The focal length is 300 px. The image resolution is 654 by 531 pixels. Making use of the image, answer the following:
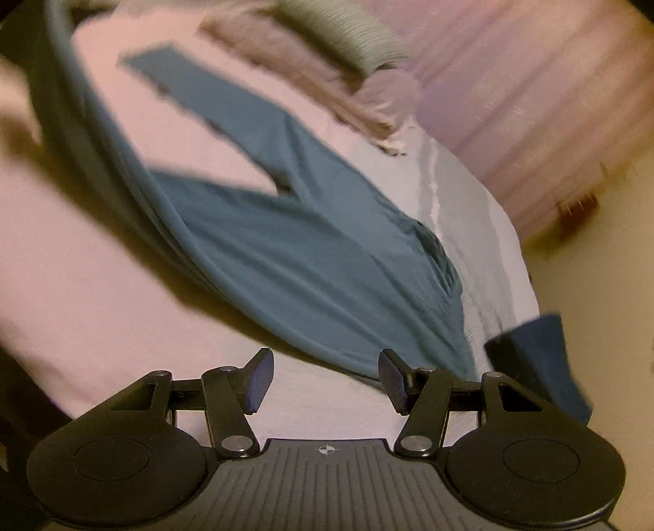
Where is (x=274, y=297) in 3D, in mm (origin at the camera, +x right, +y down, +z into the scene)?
(-51, 19, 315)

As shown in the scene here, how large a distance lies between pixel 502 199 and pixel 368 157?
1.633 m

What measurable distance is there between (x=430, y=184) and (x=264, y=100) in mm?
512

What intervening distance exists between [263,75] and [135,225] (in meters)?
0.600

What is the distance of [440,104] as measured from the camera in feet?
5.042

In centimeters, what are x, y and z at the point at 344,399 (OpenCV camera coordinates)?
(2.3, 12.5, 29.8)

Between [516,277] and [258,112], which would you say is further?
[516,277]

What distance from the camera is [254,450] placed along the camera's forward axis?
55 millimetres

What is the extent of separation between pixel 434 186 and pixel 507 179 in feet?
4.338

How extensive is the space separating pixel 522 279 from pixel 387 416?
80.9 centimetres

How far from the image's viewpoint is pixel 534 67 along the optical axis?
1110 millimetres

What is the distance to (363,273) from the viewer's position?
1.334 ft

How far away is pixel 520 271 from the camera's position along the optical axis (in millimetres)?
892

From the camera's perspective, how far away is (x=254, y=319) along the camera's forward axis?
0.932 feet

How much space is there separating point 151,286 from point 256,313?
104mm

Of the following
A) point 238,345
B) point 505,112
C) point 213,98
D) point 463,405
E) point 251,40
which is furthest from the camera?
point 505,112

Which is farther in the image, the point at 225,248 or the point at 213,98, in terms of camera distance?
the point at 213,98

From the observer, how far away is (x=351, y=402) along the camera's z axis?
0.989 feet

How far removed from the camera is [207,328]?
0.259 m

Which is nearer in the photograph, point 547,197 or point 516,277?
point 516,277

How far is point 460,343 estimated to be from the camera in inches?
18.06

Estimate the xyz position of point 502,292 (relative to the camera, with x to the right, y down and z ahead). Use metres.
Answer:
(0.465, 0.032, 0.685)

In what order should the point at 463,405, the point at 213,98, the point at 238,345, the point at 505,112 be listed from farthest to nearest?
the point at 505,112 > the point at 213,98 > the point at 238,345 > the point at 463,405
